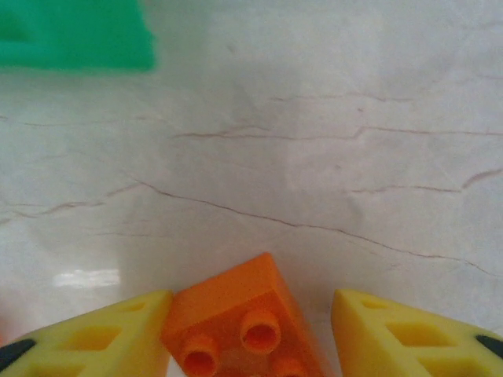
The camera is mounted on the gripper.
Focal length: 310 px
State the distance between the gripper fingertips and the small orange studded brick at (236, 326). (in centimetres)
About 1.8 cm
